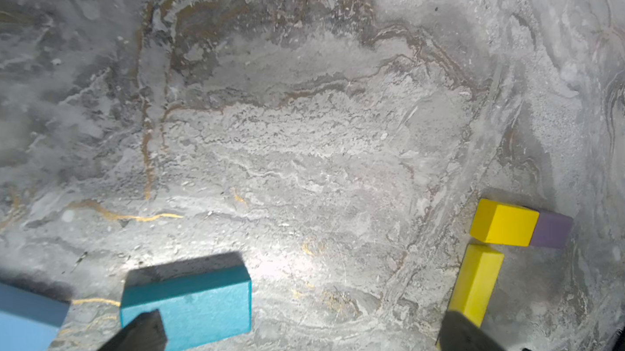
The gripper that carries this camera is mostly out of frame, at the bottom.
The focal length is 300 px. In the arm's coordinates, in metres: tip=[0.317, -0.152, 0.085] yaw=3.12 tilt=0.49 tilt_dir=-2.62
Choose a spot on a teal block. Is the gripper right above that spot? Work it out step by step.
Teal block: pixel (192, 306)
Spot straight below the gripper: (244, 234)
Gap right in the picture ≈ -0.029 m
Gap up in the picture ≈ -0.024 m
Picture right, in the arm's axes = (cos(yaw), sin(yaw)) = (cos(3.12), sin(3.12)) = (-1.000, 0.022)
Picture up, in the arm's axes = (-sin(yaw), cos(yaw)) = (-0.022, -1.000)
Move = gap right × picture right + gap up × picture up = -0.029 × (-1.000, 0.022) + (-0.024) × (-0.022, -1.000) = (0.030, 0.023) m
Goal = tip + move = (0.317, -0.152) + (0.030, 0.023) = (0.347, -0.129) m
Length of the move = √(0.030² + 0.023²) = 0.038 m
Lined up (within 0.02 m)? 0.038 ≥ 0.02, so no
